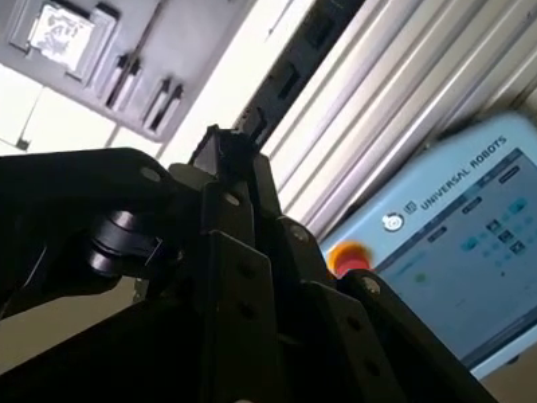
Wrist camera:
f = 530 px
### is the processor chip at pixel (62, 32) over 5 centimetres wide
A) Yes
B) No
B

